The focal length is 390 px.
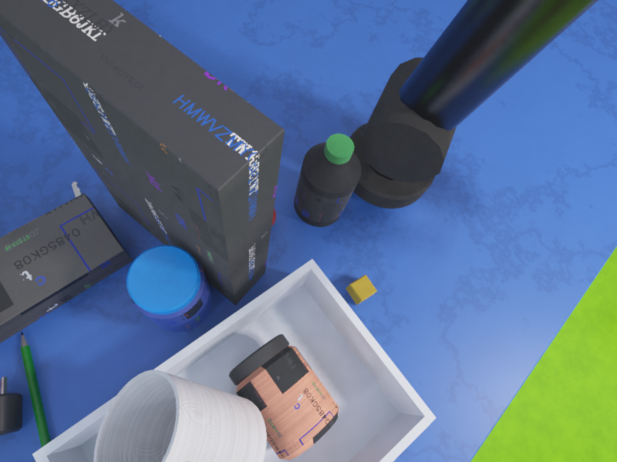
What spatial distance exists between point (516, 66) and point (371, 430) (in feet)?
1.289

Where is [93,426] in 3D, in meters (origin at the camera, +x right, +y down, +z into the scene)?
(-0.196, 0.178, 0.356)

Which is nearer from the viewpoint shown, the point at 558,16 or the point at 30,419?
the point at 558,16

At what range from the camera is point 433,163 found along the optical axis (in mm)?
442

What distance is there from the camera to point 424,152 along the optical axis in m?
0.432

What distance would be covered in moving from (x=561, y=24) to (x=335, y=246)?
1.067 feet

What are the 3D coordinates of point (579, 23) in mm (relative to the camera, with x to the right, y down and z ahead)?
(536, -411, 773)

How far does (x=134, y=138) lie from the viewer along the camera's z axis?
23.2cm

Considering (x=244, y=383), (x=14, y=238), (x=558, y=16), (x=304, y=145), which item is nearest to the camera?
(x=558, y=16)

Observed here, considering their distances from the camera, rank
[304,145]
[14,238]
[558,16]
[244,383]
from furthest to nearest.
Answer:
[304,145]
[14,238]
[244,383]
[558,16]

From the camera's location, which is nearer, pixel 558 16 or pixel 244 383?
pixel 558 16

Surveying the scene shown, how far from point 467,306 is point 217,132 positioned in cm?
42.3

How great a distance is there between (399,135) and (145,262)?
0.291 m

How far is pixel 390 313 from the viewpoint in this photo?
49.4 cm

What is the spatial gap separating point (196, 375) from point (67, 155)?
1.091 feet

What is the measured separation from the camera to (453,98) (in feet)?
1.237

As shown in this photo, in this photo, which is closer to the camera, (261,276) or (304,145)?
(261,276)

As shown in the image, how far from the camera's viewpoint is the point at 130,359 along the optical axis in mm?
433

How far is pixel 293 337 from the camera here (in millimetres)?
463

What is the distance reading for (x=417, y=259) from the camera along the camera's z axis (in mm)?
529

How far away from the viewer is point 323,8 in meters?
0.687

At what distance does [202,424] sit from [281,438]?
0.104m

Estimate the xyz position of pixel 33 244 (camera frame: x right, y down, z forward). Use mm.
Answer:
(-300, 15, 426)
